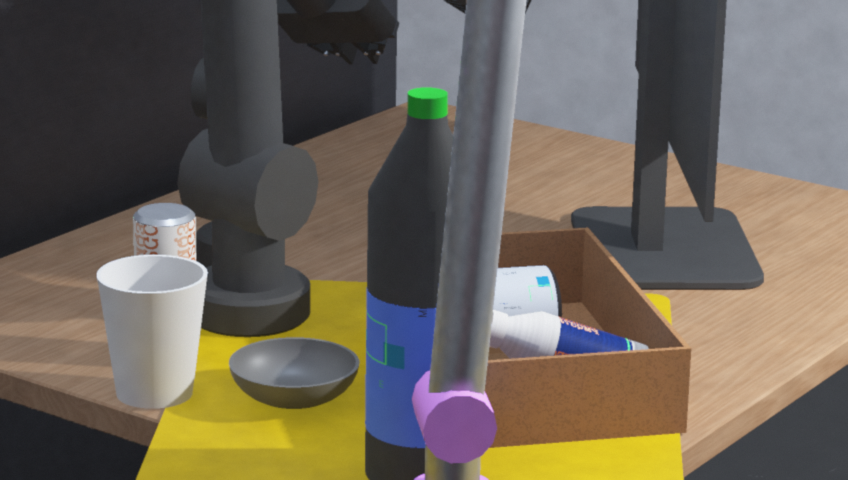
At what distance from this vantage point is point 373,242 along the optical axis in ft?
6.156

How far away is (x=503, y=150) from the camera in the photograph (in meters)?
1.751

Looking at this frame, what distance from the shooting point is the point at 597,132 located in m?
5.194

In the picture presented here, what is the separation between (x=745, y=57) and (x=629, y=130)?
0.968ft

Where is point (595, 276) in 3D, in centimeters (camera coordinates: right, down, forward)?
(15.6, 3.3, 226.0)

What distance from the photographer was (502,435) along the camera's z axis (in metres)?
2.005

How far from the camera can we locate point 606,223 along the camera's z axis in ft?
8.229

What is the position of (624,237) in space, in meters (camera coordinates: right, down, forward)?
(0.200, -0.002, 2.469)

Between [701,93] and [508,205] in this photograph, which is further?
[508,205]

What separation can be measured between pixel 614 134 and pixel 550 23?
26.8 cm

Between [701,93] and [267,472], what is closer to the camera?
[267,472]

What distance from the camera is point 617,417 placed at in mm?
2023

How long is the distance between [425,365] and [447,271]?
0.127 m

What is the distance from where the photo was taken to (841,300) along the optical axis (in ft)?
7.685

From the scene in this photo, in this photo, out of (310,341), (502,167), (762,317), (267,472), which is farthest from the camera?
(762,317)

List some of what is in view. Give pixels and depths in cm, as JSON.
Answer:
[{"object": "monitor", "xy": [692, 135], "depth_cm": 225.5}]

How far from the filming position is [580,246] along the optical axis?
229.1 cm

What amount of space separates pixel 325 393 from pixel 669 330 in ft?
0.950
